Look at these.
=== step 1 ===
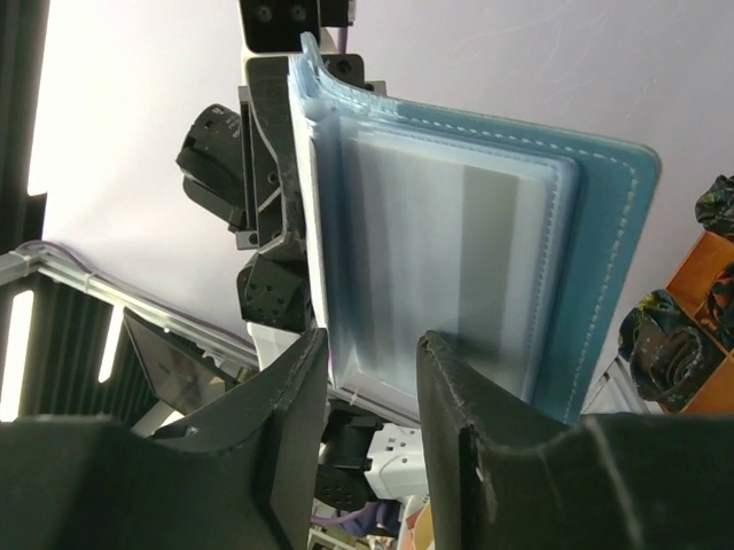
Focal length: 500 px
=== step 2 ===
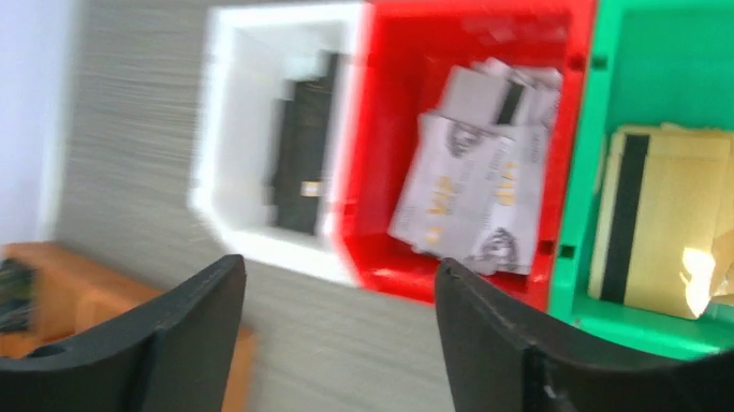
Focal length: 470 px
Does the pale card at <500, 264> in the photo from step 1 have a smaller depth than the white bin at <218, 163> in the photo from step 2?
yes

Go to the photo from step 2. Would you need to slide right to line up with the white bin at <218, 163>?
no

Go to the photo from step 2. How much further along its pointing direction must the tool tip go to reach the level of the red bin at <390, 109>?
6.1 inches

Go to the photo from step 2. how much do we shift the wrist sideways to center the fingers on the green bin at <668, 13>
5.9 inches to the right

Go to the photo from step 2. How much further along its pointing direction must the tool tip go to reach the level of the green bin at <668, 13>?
4.8 inches

